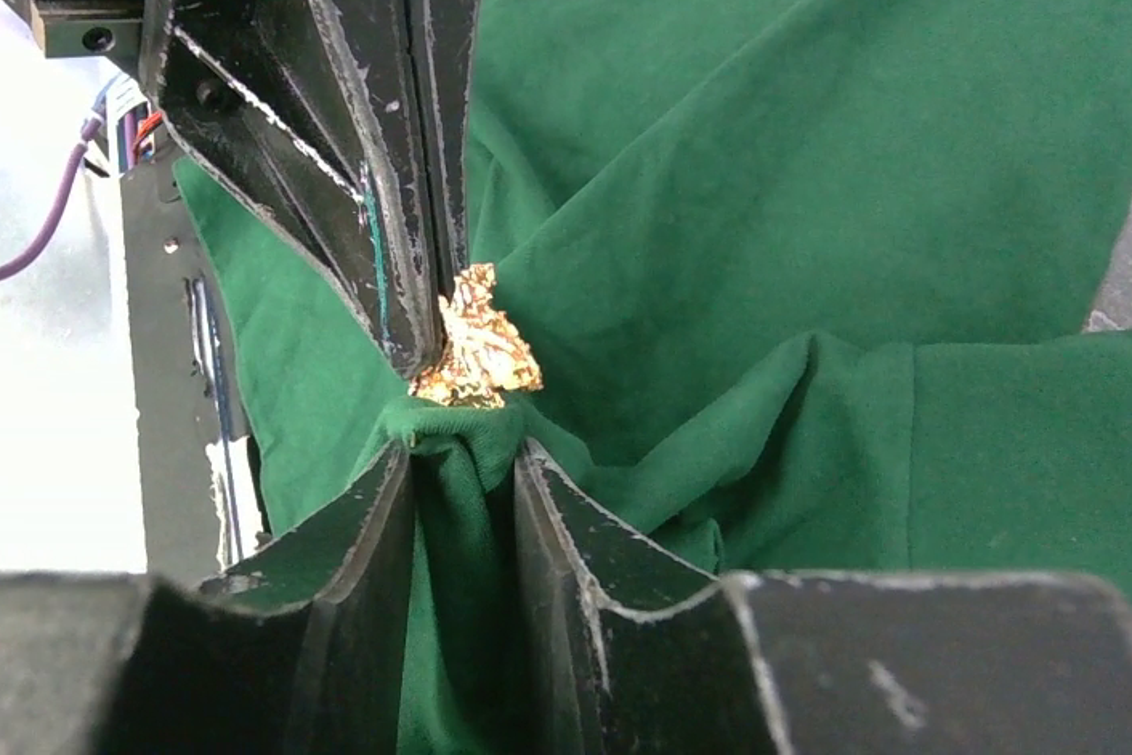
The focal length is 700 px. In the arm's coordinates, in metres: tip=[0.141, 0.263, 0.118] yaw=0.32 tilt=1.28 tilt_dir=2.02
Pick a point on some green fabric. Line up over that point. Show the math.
Green fabric: pixel (800, 177)
Spot straight below the gripper: (462, 450)
Error right in the image ≈ 0.085 m
Error up in the image ≈ 0.115 m
Image right, in the arm's axes = (cos(yaw), sin(yaw)) = (cos(0.32), sin(0.32)) = (0.949, 0.315)
Image up, in the arm's axes = (-sin(yaw), cos(yaw)) = (-0.315, 0.949)
Move = error right · image right + error up · image up = 0.085 · (0.949, 0.315) + 0.115 · (-0.315, 0.949) = (0.044, 0.136) m
New position = tip + move = (0.141, 0.263) + (0.044, 0.136) = (0.185, 0.399) m
Distance to move = √(0.044² + 0.136²) = 0.143 m
Lined up to begin with (within 0.02 m)? 0.143 ≥ 0.02, so no
